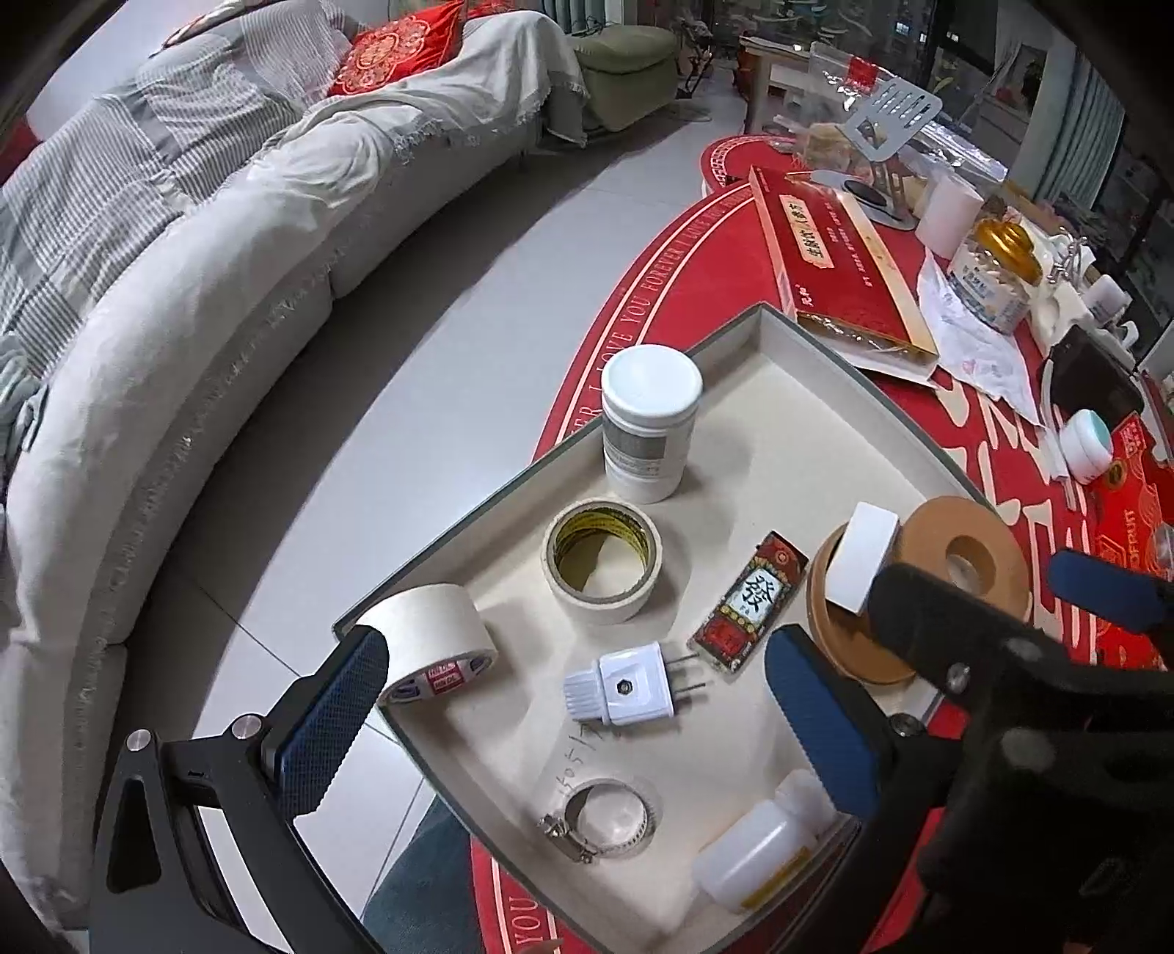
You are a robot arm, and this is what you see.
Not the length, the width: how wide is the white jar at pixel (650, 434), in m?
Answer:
0.035 meters
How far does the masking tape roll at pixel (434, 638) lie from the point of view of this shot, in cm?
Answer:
14.2 centimeters
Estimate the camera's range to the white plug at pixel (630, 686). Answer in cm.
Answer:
16.3 centimeters
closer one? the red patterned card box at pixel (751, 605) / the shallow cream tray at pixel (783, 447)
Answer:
the red patterned card box
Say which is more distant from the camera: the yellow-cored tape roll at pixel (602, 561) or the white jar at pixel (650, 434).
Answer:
the yellow-cored tape roll
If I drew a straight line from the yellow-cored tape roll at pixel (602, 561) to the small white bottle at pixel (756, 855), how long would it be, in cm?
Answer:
14.3 centimeters
